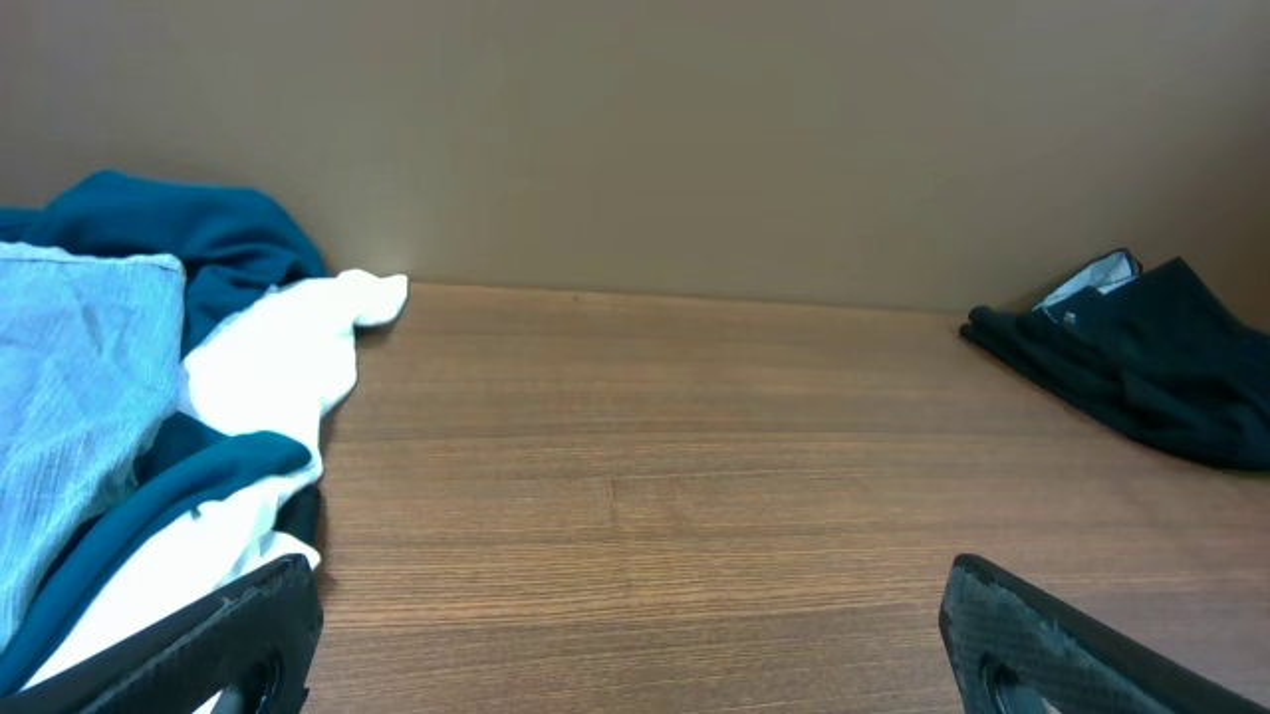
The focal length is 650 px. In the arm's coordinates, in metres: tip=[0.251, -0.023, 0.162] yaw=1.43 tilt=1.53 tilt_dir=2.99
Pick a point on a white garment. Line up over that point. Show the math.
White garment: at (270, 367)
Where the gripper would land: below the image
Error right in the image ~ -0.213 m
Error up in the image ~ 0.289 m
Image right, in the arm's axes = (cos(yaw), sin(yaw)) = (cos(1.43), sin(1.43)) = (0.140, 0.990)
Image up, in the arm's axes = (-sin(yaw), cos(yaw)) = (-0.990, 0.140)
Move = error right * image right + error up * image up = -0.213 * (0.140, 0.990) + 0.289 * (-0.990, 0.140) = (-0.316, -0.170) m
Target = tip + move = (0.251, -0.023) + (-0.316, -0.170) = (-0.065, -0.193) m
Length of the move = sqrt((-0.316)**2 + (-0.170)**2) = 0.359 m
Lined up before moving (within 0.02 m)? 0.359 >= 0.02, so no
